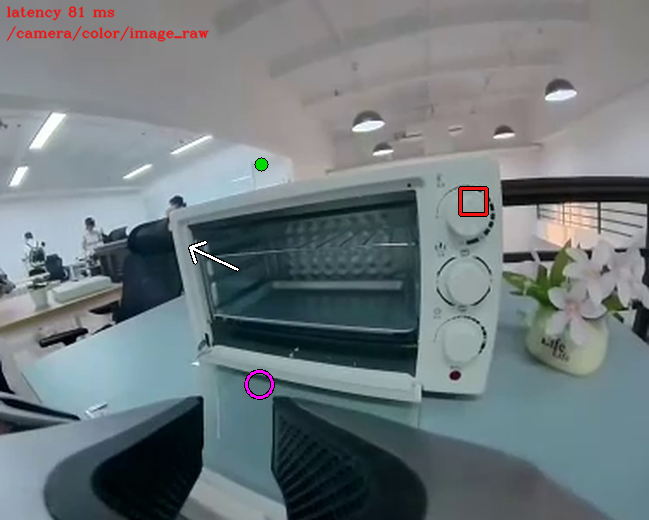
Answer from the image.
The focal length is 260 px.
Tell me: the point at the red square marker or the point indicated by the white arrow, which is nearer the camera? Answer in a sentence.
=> Between the point at the red square marker and the point indicated by the white arrow, the one that comes first in depth is the point at the red square marker.
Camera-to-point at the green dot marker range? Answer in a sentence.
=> Measured from the camera, the point at the green dot marker is 508.5 centimeters away.
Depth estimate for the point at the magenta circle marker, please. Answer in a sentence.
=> Measured from the camera, the point at the magenta circle marker is 34.9 centimeters away.
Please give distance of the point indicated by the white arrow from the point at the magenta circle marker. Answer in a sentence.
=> The Euclidean distance from the point indicated by the white arrow to the point at the magenta circle marker measures 23.6 centimeters.
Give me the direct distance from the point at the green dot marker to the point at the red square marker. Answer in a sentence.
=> Taking depth into account, the point at the green dot marker and the point at the red square marker are 538.2 centimeters apart.
